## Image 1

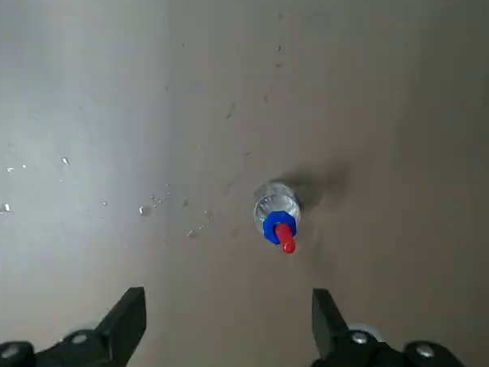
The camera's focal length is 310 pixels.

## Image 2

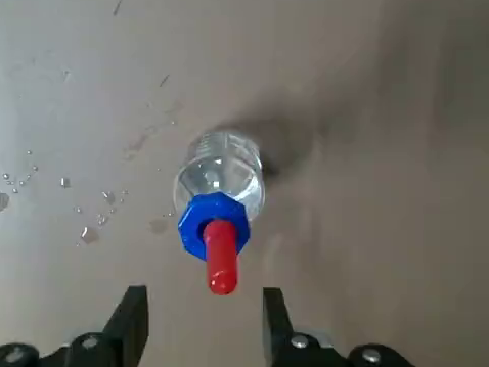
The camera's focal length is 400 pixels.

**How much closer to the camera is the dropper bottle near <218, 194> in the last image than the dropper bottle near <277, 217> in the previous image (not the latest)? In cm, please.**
12.8 cm

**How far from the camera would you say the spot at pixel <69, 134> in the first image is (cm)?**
~41.0 cm

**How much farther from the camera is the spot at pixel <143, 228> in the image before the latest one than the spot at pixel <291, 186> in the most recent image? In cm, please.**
13.7 cm

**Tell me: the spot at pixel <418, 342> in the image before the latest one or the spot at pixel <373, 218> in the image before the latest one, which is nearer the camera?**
The spot at pixel <418, 342> in the image before the latest one

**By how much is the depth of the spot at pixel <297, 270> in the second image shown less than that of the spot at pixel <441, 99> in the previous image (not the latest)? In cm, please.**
6.1 cm

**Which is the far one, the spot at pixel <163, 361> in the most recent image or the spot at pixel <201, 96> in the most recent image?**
The spot at pixel <163, 361> in the most recent image

